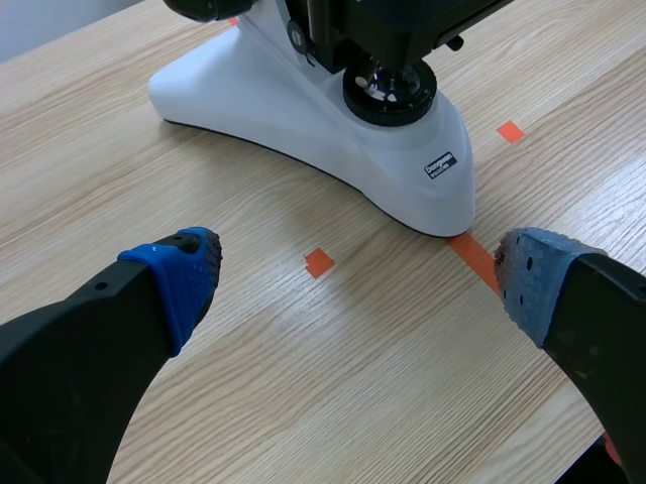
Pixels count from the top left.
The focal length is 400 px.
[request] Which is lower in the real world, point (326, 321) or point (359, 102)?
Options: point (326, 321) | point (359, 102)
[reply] point (326, 321)
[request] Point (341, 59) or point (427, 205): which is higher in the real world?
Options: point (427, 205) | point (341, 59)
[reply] point (341, 59)
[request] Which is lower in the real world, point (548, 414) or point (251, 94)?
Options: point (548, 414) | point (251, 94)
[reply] point (548, 414)
